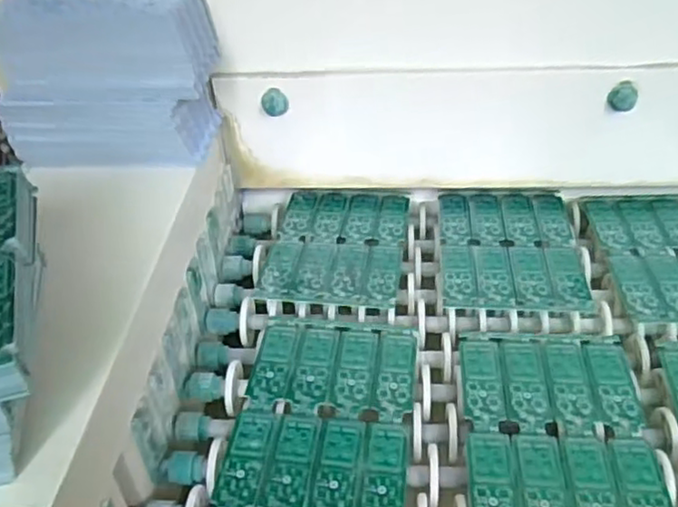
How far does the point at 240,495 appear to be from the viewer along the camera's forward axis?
1.377 ft

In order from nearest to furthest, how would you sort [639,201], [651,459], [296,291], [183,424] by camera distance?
[651,459]
[183,424]
[296,291]
[639,201]

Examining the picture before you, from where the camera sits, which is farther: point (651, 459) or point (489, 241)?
point (489, 241)

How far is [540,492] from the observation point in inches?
16.19

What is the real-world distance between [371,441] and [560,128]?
471 mm

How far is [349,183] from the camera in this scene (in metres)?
0.657

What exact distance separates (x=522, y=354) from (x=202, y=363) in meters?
0.249

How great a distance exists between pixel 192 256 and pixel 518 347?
263mm

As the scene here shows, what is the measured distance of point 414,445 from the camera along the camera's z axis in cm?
46.0

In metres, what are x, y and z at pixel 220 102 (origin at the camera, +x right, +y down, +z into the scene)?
(-0.108, -0.137, 0.612)

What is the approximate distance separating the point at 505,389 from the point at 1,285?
327mm

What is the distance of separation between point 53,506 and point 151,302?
0.499 feet

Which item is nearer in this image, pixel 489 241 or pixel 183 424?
pixel 183 424

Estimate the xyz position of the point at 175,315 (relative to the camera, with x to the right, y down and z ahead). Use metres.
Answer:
(-0.121, 0.046, 0.500)

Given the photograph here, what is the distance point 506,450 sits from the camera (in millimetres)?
436

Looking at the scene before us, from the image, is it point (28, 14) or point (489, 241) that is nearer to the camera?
point (28, 14)

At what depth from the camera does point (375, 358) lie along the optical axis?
19.79 inches

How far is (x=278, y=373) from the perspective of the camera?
1.627ft

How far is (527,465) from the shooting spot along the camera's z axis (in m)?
0.427

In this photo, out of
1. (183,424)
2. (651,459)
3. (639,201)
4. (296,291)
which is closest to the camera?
(651,459)

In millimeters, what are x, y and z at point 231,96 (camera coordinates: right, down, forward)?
(-97, -142, 609)

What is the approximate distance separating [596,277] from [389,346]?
8.31 inches

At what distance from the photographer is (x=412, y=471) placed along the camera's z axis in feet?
1.472
